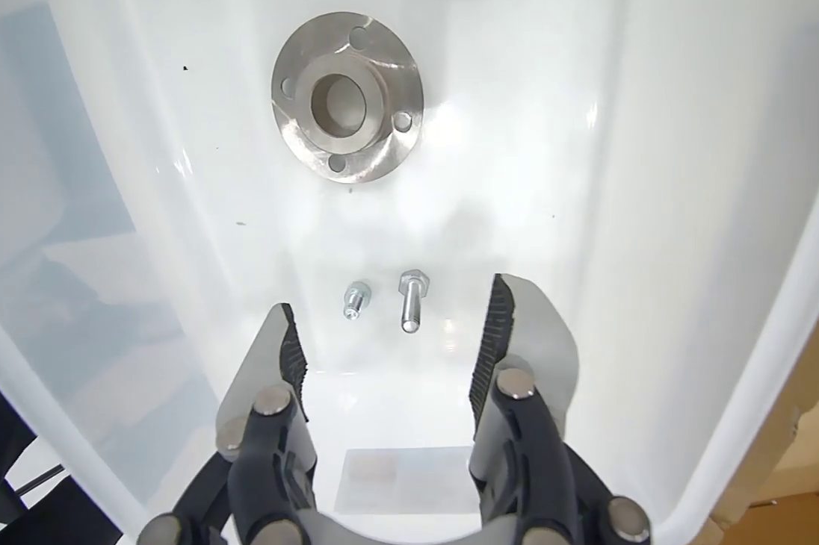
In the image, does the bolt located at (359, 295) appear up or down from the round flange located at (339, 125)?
down
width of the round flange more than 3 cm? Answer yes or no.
Yes.
